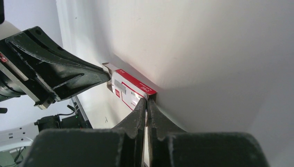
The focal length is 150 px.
The box at pixel (133, 88) sits 20mm from the gripper's fingertips.
